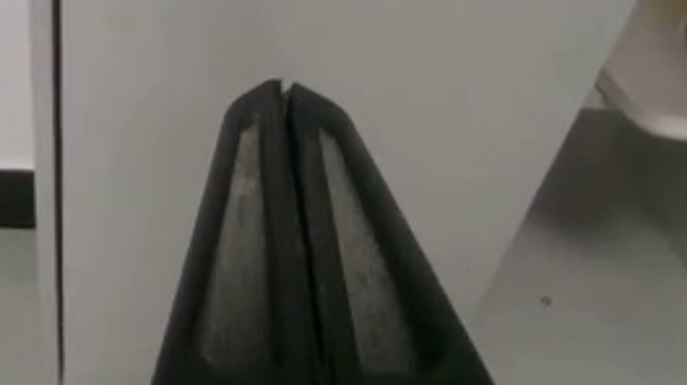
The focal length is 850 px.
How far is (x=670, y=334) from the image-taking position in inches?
26.37

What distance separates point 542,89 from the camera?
390 mm

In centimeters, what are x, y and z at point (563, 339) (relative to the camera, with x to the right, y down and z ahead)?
(15.3, 10.4, 64.5)

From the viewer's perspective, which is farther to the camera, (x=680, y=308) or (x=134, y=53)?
(x=680, y=308)

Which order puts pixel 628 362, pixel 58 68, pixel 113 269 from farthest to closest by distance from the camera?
pixel 628 362 → pixel 113 269 → pixel 58 68

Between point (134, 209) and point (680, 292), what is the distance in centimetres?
47.6

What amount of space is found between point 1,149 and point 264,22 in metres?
0.448

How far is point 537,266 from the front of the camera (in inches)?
26.92

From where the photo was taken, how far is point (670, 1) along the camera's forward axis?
0.546 metres

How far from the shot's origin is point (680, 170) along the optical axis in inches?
28.70

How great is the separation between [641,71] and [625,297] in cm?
24.2

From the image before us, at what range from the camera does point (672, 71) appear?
0.502 meters

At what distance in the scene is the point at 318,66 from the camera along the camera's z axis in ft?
1.152

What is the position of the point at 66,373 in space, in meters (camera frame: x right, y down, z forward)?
(-0.156, 0.102, 0.466)

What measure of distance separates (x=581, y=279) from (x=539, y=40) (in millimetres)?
356

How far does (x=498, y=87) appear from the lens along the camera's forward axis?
383 millimetres

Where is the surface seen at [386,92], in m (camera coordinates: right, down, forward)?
(0.017, -0.043, 0.370)

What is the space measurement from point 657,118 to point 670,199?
0.290 m

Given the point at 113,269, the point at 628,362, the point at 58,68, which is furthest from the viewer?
the point at 628,362

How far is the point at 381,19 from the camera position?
1.126 ft

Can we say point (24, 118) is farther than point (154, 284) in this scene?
Yes

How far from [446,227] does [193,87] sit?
16.1cm

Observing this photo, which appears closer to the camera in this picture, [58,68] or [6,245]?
[58,68]
